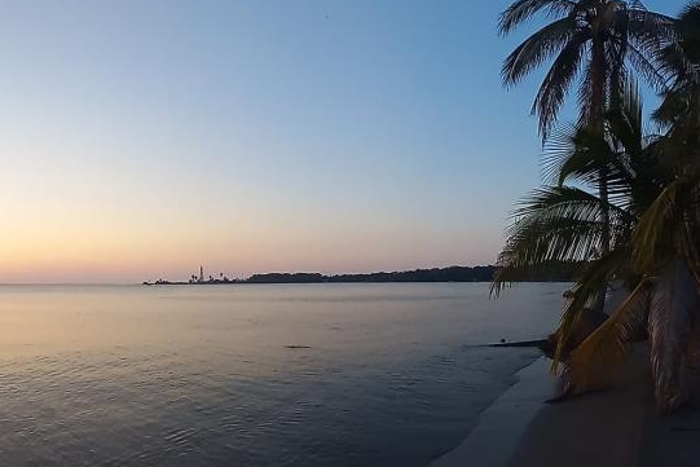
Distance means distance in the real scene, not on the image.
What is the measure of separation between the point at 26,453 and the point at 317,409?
21.9 ft

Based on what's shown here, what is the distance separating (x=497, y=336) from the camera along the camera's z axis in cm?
3724

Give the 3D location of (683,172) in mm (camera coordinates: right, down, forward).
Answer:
(6475, -1199, 13438)

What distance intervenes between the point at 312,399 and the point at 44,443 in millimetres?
6947

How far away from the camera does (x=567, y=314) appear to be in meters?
13.8

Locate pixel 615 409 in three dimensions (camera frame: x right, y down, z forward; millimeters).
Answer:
(4906, 3226, 13196)

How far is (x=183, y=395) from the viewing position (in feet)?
64.2

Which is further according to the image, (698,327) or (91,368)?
(91,368)

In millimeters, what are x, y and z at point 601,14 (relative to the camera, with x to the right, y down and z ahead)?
(8209, -7162, 22129)

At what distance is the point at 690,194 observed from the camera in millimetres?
13440

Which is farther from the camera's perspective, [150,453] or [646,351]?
[646,351]

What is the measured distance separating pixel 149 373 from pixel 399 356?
32.3 feet

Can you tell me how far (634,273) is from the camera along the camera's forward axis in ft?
43.8

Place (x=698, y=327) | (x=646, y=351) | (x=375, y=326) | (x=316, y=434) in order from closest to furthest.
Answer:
(x=698, y=327)
(x=316, y=434)
(x=646, y=351)
(x=375, y=326)

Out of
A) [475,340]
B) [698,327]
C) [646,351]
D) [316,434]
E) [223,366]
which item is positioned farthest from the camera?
[475,340]

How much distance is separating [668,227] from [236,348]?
23.5 meters

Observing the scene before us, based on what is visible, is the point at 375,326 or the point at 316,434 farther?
the point at 375,326

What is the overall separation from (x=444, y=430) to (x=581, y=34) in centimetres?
1471

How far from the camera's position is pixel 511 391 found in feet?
63.7

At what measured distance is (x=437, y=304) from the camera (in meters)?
79.3

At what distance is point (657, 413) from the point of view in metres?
12.1

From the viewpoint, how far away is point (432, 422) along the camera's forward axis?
15607 millimetres

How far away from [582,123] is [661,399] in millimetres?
11152
